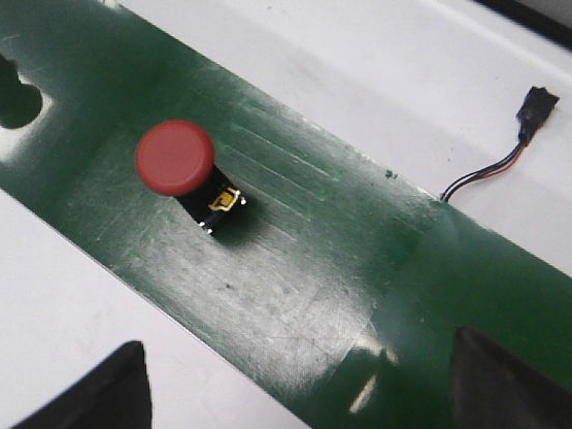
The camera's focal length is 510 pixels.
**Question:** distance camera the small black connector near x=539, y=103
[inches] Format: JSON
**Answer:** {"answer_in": 14.1}

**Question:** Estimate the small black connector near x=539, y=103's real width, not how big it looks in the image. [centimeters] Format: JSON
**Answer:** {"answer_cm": 1.9}

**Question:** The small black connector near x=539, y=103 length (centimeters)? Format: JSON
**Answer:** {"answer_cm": 3.5}

